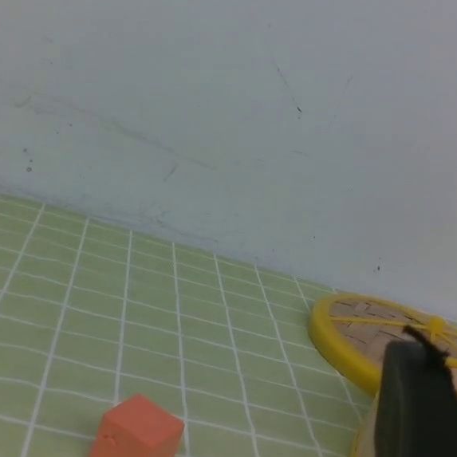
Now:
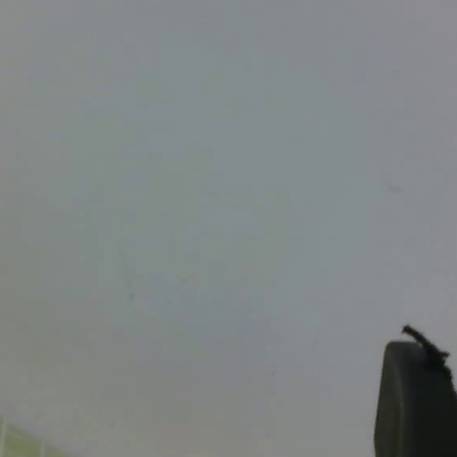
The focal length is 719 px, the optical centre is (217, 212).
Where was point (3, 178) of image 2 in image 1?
[140, 15]
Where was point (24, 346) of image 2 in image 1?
[210, 179]
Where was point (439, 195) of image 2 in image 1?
out of view
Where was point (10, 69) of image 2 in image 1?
out of view
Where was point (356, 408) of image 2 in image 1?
out of view
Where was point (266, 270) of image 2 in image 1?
[437, 34]
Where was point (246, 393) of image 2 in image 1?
[445, 171]
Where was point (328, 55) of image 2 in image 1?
out of view
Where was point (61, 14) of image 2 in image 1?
out of view
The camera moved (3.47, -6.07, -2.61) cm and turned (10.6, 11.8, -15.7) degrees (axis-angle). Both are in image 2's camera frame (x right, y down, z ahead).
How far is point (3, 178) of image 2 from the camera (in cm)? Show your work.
Match in image 1: (140, 15)
Lens distortion: small
Without the rotation = (140, 15) rotated by (-10.6, -11.8, 15.7) degrees = (31, 113)
Disparity in y = 113 − 178 = -65 px
Pixels from centre = 113 − 212 = -99 px
Depth = (focal length × move down − pixels from centre × move ahead) ÷ disparity = (719 × (-6.07) − (-99) × (-2.61)) ÷ (-65) = (-4364.33 − 258.39) ÷ (-65) = -4622.72 ÷ (-65) = 71.1 cm
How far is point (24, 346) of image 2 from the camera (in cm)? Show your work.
Match in image 1: (210, 179)
Lens distortion: small
Without the rotation = (210, 179) rotated by (-10.6, -11.8, 15.7) degrees = (51, 291)
Disparity in y = 291 − 346 = -55 px
Pixels from centre = 291 − 212 = 79 px
Depth = (focal length × move down − pixels from centre × move ahead) ÷ disparity = (719 × (-6.07) − 79 × (-2.61)) ÷ (-55) = (-4364.33 − (-206.19)) ÷ (-55) = -4158.14 ÷ (-55) = 75.6 cm
